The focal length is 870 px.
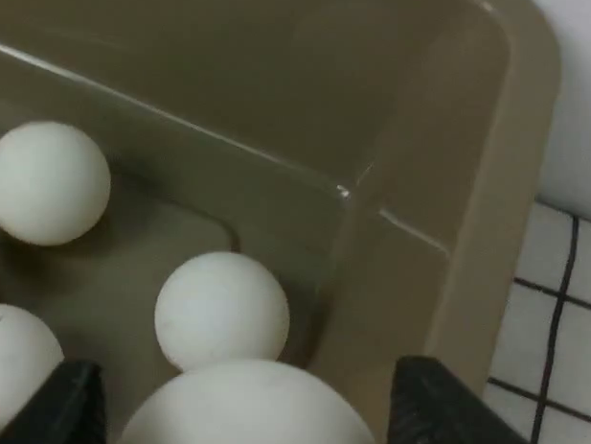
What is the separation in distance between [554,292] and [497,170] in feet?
0.339

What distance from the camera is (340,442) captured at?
0.388ft

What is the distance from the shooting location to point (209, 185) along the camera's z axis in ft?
0.986

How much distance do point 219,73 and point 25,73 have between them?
0.076m

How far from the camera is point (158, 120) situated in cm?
30.9

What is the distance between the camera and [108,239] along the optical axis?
0.927 feet

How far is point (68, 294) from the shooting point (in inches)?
10.65

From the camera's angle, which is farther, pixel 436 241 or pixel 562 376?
pixel 562 376

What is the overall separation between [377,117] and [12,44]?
138 millimetres

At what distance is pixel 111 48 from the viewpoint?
298 mm

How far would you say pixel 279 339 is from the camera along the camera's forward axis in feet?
0.826

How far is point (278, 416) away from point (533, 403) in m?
0.188

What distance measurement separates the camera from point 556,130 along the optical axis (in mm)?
296

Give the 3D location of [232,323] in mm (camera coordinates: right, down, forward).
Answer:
(-18, 28, 243)

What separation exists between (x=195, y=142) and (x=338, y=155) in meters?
0.051

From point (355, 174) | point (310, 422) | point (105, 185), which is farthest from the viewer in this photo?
point (355, 174)

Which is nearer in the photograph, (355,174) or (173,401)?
(173,401)

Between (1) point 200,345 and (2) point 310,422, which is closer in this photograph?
(2) point 310,422

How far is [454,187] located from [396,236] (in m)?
0.037

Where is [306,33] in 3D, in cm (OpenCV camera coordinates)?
(0.3, -5.8, 26.7)

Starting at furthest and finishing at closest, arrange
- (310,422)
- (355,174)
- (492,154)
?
(355,174) → (492,154) → (310,422)

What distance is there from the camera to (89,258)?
0.278 m

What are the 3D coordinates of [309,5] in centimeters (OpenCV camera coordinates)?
(0.4, -6.4, 25.9)
